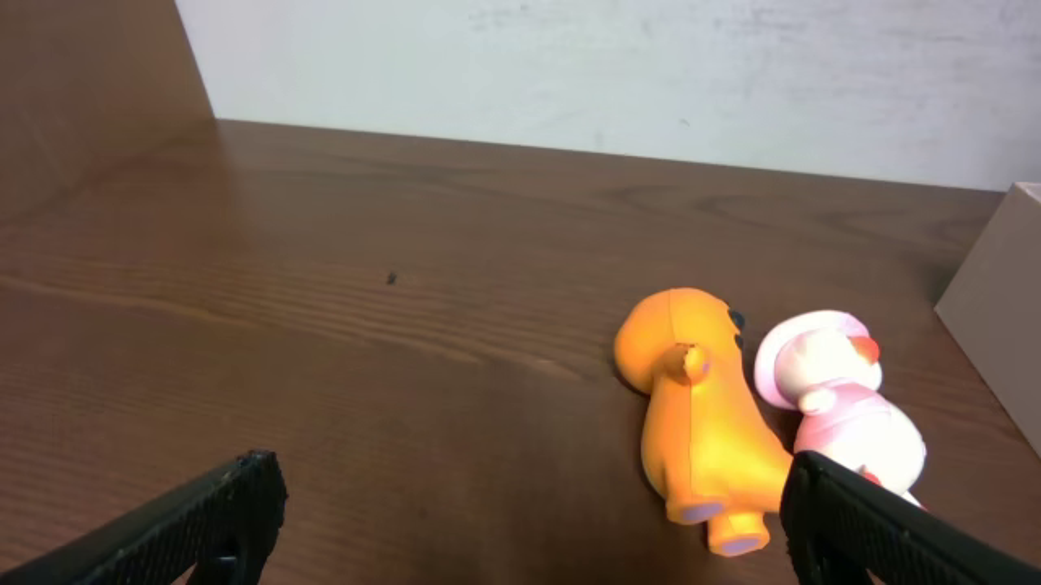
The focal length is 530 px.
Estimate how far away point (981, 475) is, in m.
0.275
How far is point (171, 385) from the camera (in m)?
0.316
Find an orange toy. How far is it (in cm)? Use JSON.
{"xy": [718, 460], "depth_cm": 22.3}
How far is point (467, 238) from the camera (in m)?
0.454
